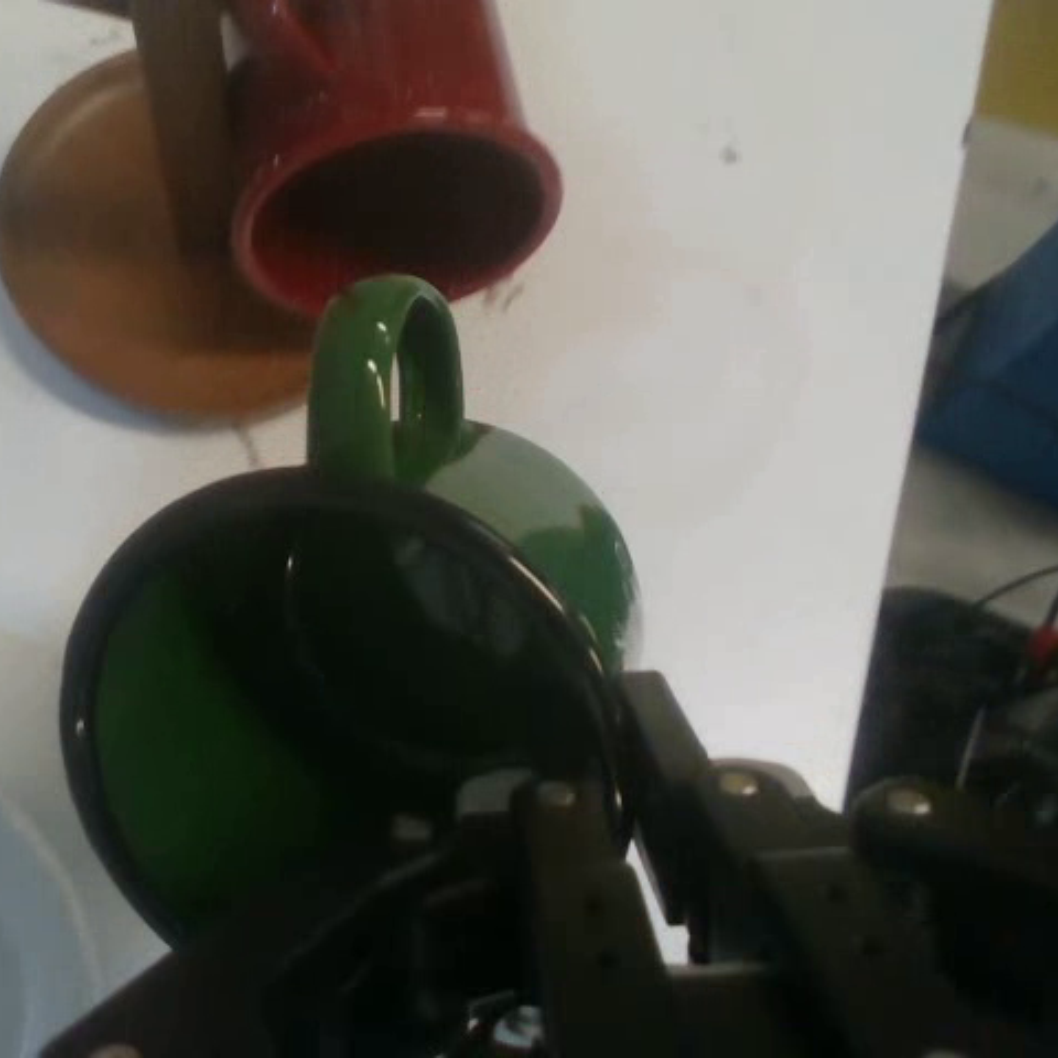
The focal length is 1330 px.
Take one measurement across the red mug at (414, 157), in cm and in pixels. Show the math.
True size ≈ 8.9 cm
Edge pixels: (236, 159), (549, 156)
Size in pixels = √((549 − 236)² + (159 − 156)²) = 313 px
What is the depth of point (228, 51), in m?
0.383
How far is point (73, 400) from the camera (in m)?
0.465
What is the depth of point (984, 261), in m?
1.110
